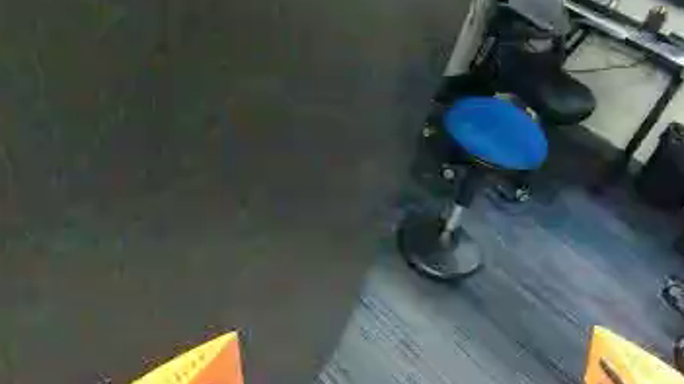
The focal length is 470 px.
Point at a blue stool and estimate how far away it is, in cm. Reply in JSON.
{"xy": [497, 137], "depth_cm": 133.2}
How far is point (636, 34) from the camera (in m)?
2.34
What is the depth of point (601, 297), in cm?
182.2
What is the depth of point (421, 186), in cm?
203.7
